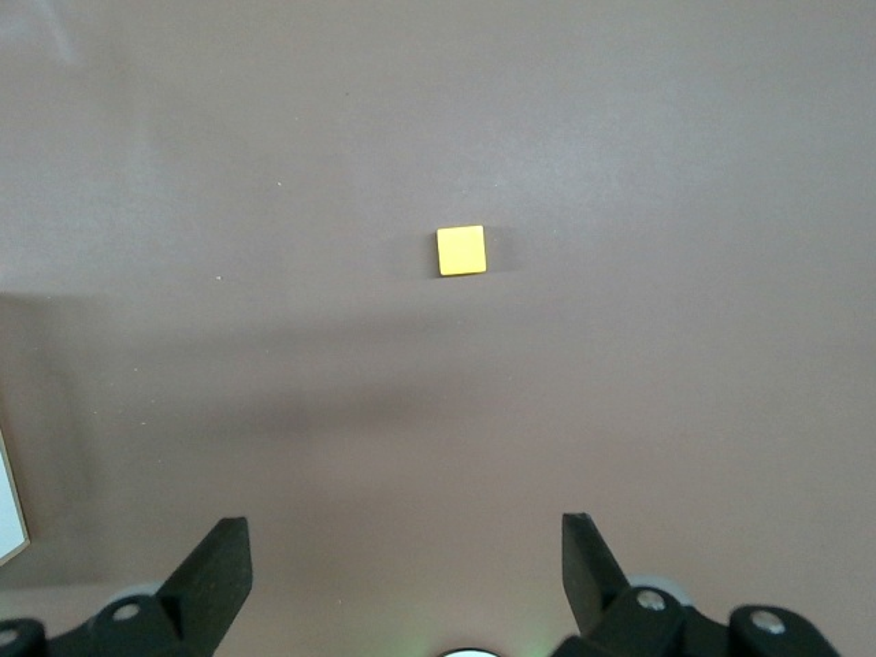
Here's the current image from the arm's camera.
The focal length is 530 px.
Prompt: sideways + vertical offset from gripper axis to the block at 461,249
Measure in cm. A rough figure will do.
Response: right by 4 and up by 10

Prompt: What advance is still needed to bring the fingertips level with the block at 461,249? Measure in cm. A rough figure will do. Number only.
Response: 43

